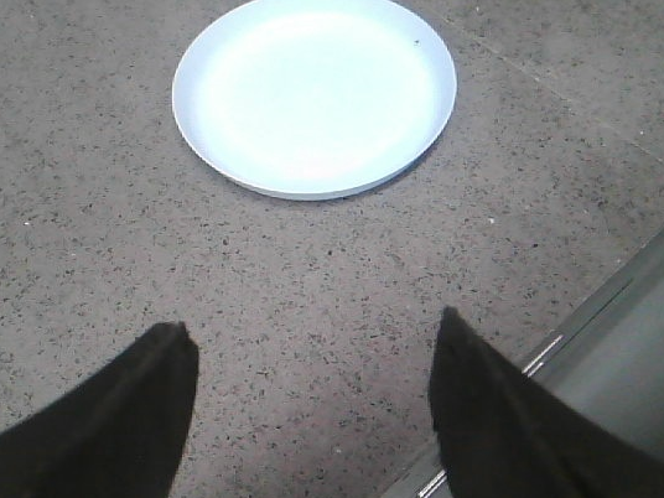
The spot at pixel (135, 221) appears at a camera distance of 36.2 cm.
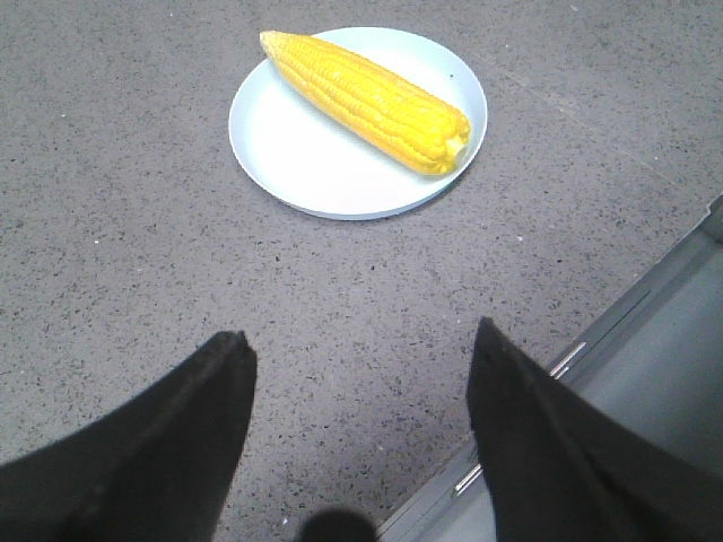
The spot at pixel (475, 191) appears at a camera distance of 37.5 cm.
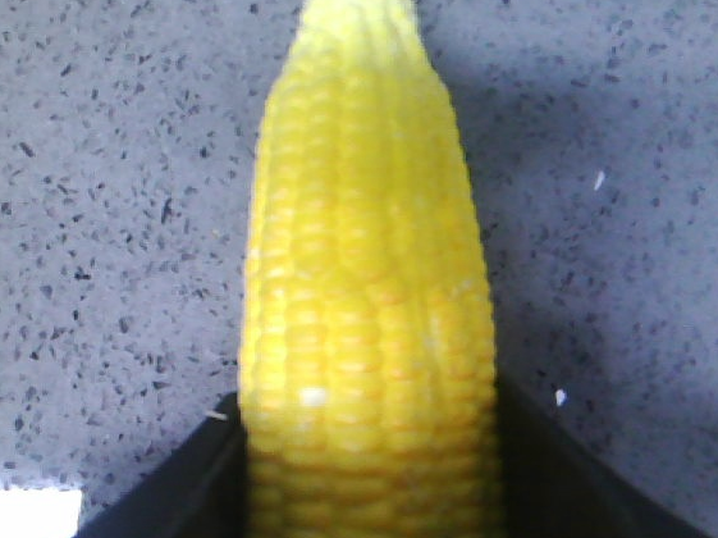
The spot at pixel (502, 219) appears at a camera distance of 14.6 cm.
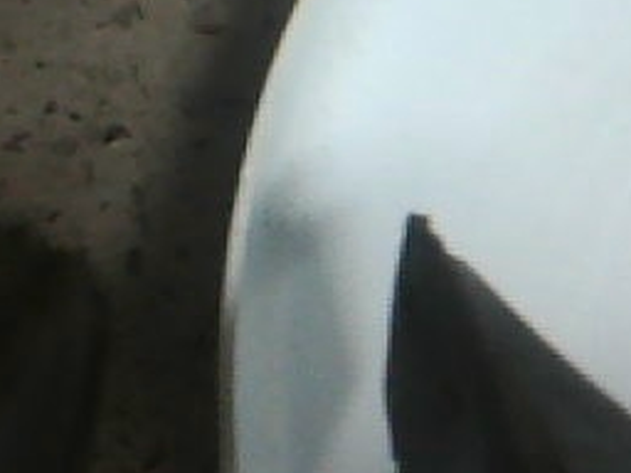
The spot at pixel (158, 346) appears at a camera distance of 13.6 cm.
